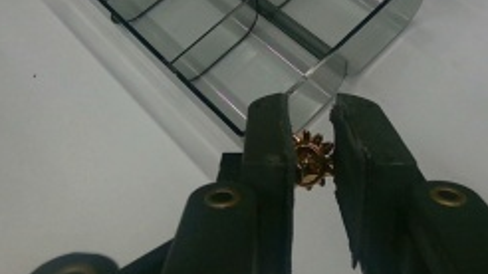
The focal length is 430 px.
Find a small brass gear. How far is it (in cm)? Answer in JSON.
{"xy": [312, 149], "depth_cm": 10.4}
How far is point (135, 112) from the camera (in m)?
0.226
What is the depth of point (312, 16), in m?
0.237
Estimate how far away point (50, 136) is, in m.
0.226
